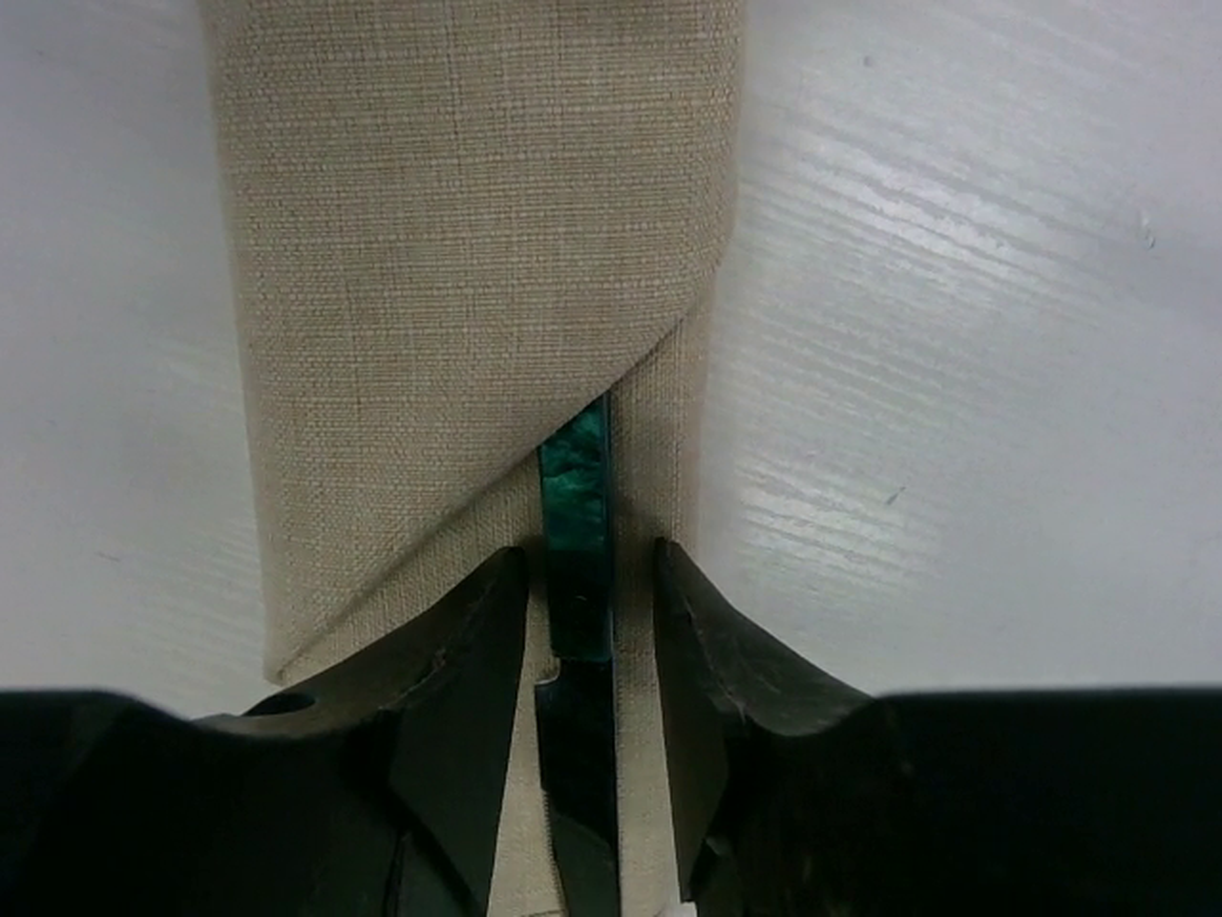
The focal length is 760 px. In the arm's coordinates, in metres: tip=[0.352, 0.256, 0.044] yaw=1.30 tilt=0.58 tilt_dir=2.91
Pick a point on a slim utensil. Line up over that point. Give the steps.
Slim utensil: at (575, 488)
Going straight down, the gripper lands at: (588, 561)
Offset right in the picture ≈ -0.001 m
Offset up in the picture ≈ 0.016 m
Picture right, in the arm's axes = (cos(yaw), sin(yaw)) = (cos(1.30), sin(1.30)) = (0.267, 0.964)
Picture up, in the arm's axes = (-sin(yaw), cos(yaw)) = (-0.964, 0.267)
Move = offset right * picture right + offset up * picture up = -0.001 * (0.267, 0.964) + 0.016 * (-0.964, 0.267) = (-0.016, 0.003) m
Goal = tip + move = (0.352, 0.256) + (-0.016, 0.003) = (0.336, 0.259) m
Distance to move = sqrt((-0.016)^2 + 0.003^2) = 0.016 m
Lined up before moving (within 0.02 m)? 0.016 < 0.02, so yes
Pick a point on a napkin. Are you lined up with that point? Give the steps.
Napkin: at (459, 230)
Going straight down, the gripper lands at: (588, 561)
Offset right in the picture ≈ -0.019 m
Offset up in the picture ≈ 0.062 m
Picture right, in the arm's axes = (cos(yaw), sin(yaw)) = (cos(1.30), sin(1.30)) = (0.267, 0.964)
Picture up, in the arm's axes = (-sin(yaw), cos(yaw)) = (-0.964, 0.267)
Move = offset right * picture right + offset up * picture up = -0.019 * (0.267, 0.964) + 0.062 * (-0.964, 0.267) = (-0.065, -0.002) m
Goal = tip + move = (0.352, 0.256) + (-0.065, -0.002) = (0.287, 0.254) m
Distance to move = sqrt((-0.065)^2 + (-0.002)^2) = 0.065 m
Lined up (within 0.02 m)? 0.065 >= 0.02, so no
